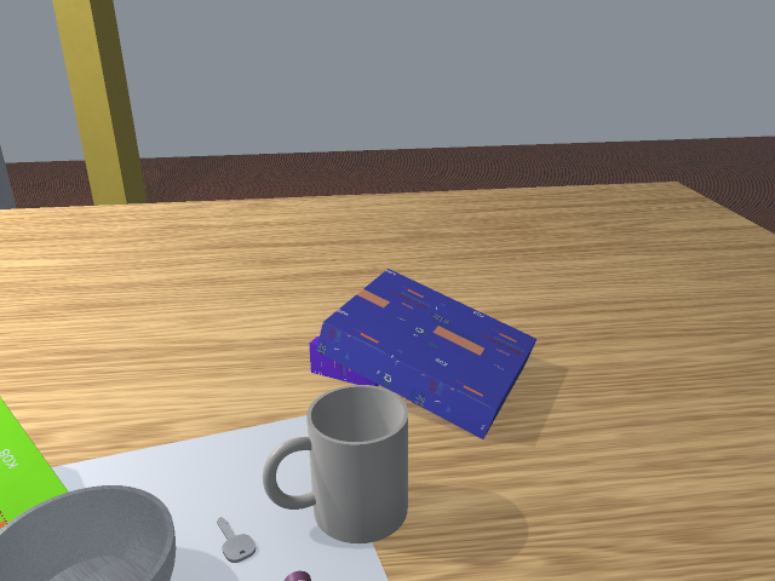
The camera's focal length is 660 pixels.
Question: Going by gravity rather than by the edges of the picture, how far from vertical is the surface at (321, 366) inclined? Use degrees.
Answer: 0 deg

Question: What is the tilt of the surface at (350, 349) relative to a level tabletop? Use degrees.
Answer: 90 deg

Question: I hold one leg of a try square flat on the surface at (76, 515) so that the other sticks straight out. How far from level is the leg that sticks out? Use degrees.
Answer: 11 deg

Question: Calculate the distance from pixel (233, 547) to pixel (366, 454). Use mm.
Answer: 127 millimeters

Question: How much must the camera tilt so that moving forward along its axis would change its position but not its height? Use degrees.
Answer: 25 deg

